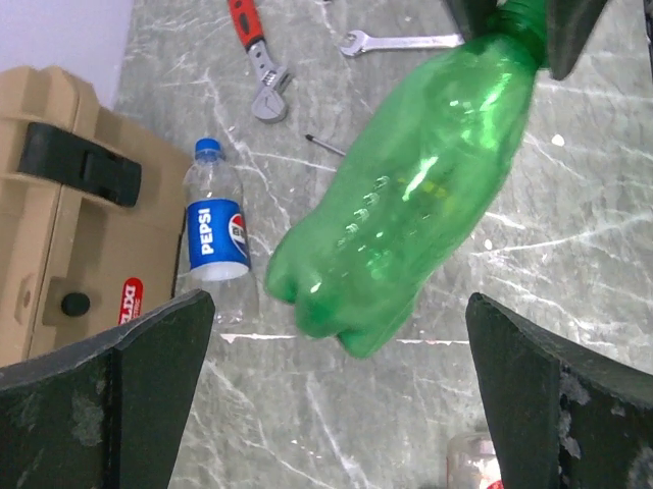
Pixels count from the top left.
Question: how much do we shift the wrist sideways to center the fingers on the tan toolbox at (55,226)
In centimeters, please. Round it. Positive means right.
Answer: -26

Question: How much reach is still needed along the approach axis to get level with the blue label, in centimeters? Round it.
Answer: 24

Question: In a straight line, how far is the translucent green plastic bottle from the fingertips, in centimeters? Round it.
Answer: 5

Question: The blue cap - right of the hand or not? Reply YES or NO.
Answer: NO

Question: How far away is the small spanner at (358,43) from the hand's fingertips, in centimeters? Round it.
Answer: 42

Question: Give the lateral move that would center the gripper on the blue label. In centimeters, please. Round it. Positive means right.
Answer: -15

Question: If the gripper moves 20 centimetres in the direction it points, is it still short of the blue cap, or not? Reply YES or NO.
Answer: YES

